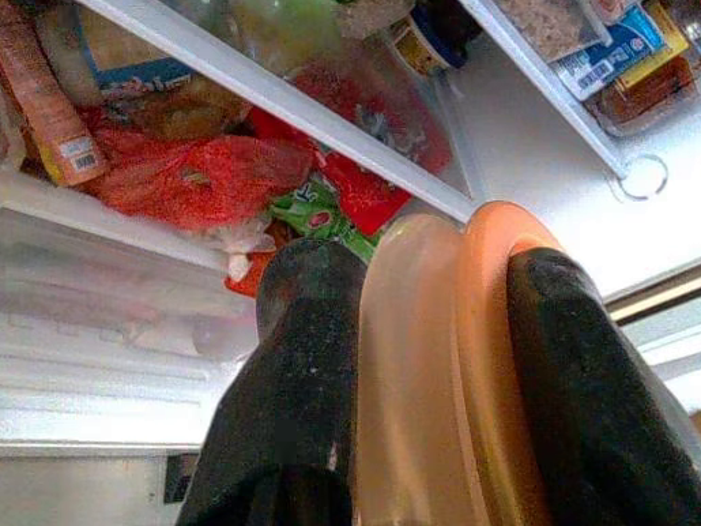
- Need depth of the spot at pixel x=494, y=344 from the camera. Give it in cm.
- 7.2 centimeters
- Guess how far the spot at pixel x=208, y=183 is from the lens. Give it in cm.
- 55.2 centimeters
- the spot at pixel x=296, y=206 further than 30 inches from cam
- nope
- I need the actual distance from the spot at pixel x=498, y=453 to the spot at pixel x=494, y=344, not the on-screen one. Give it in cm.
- 1.5 centimeters
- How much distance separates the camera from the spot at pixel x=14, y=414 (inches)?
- 28.0 inches
